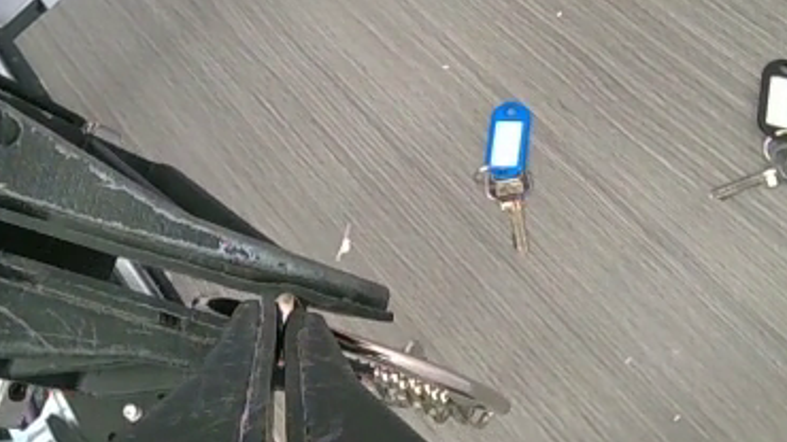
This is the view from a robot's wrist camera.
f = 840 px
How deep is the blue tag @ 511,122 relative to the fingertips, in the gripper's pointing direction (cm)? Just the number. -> 27.1
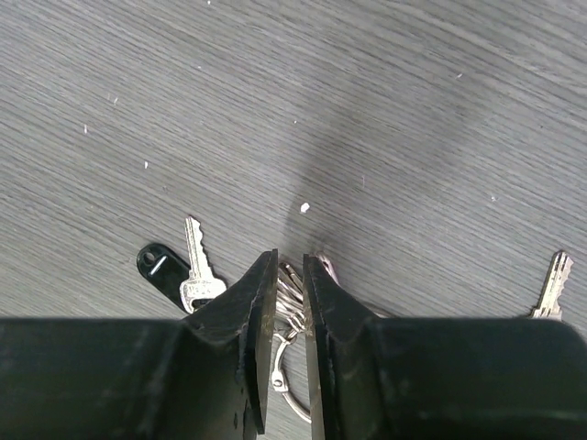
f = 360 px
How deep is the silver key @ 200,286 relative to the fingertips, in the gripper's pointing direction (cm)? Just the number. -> 1.1
